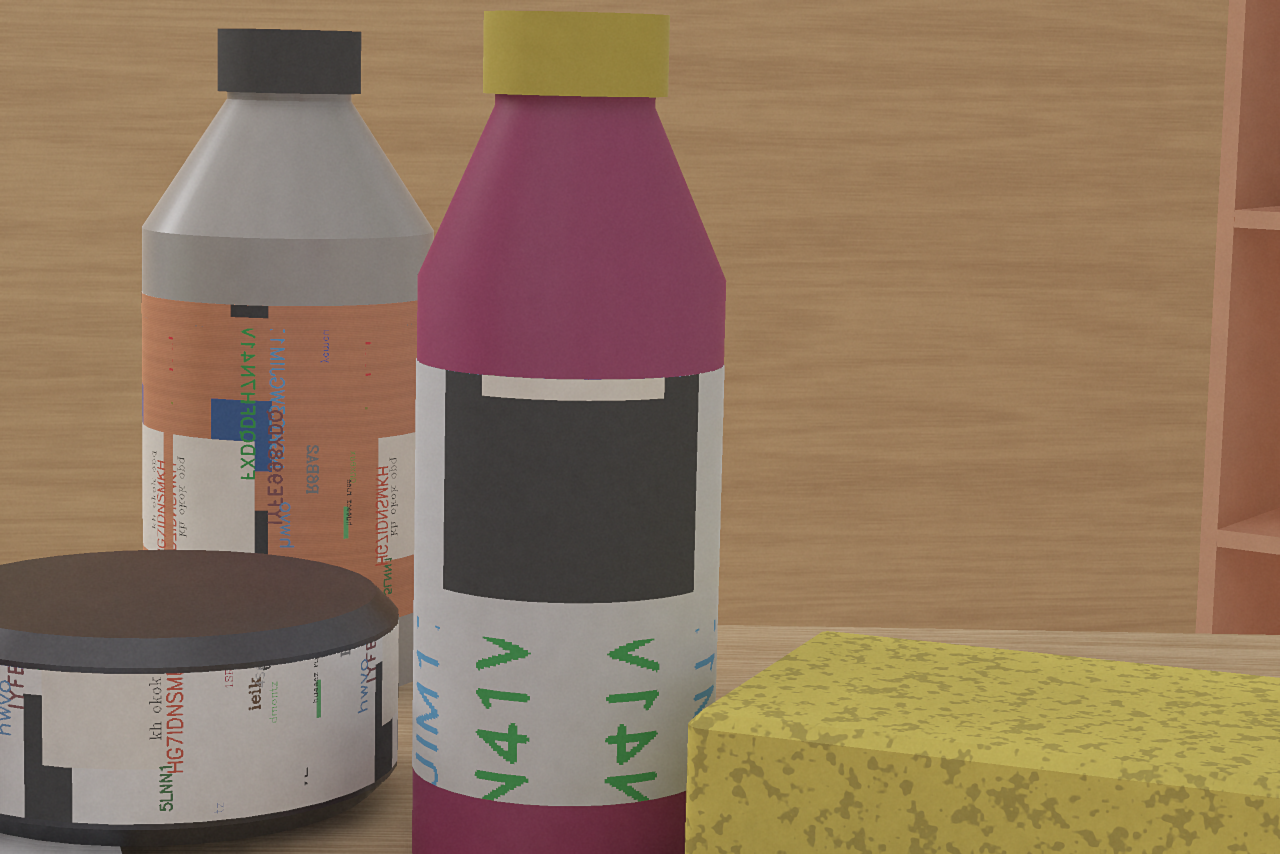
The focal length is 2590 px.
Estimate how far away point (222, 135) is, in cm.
53.5
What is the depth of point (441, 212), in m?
2.772
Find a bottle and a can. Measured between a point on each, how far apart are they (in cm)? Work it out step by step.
Bottle: at (566, 459), depth: about 40.2 cm
Can: at (190, 695), depth: about 42.0 cm
Difference in the image plane: about 7.3 cm
Depth difference = 42.0 - 40.2 = 1.8 cm
Straight-line distance = sqrt(difference in the image plane^2 + depth difference^2) = sqrt(7.3^2 + 1.8^2) = 7.5 cm
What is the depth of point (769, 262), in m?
2.846
